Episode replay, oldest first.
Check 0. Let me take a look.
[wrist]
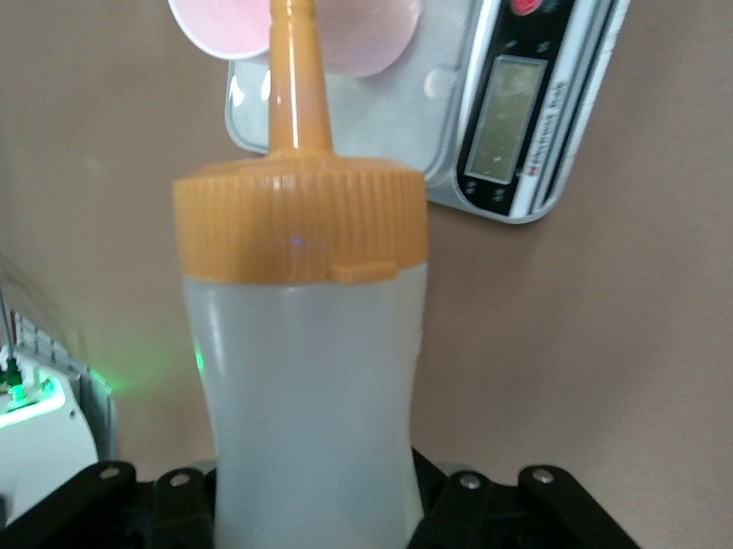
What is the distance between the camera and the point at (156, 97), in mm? Roughly 354 millimeters.
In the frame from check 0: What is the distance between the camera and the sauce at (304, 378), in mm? Roughly 76 millimeters.
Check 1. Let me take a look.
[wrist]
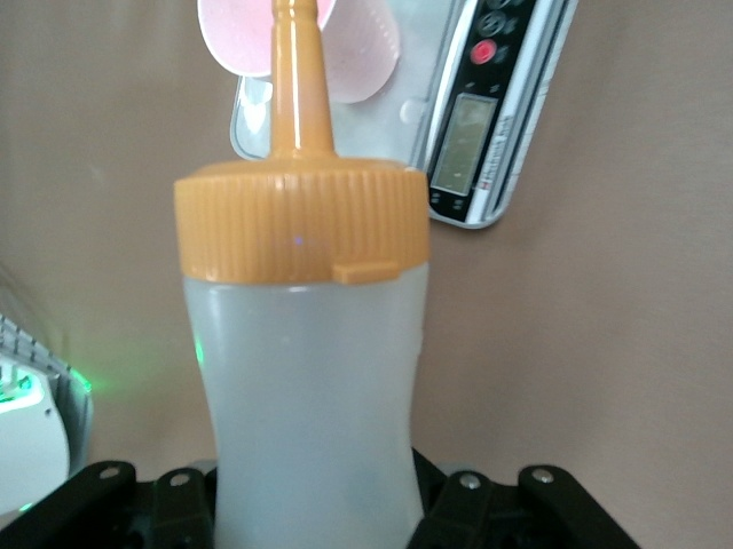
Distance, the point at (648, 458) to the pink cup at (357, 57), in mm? Roughly 261 millimeters.
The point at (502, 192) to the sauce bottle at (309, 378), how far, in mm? Roughly 201 millimeters.
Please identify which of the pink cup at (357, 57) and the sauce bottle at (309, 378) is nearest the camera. The sauce bottle.
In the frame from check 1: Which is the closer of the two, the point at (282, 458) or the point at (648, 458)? The point at (282, 458).
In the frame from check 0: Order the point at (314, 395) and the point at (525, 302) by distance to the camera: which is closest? The point at (314, 395).
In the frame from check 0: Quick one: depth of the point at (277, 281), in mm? Roughly 72 millimeters.
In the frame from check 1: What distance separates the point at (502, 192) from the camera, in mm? Roughly 245 millimeters.
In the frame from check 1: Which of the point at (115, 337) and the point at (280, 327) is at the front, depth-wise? The point at (280, 327).
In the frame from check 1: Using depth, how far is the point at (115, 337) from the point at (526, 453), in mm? Roughly 413 millimeters.
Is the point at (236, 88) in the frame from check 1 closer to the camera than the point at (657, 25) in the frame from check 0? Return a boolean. False
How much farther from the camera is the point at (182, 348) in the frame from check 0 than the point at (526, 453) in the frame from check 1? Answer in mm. 128 millimeters.
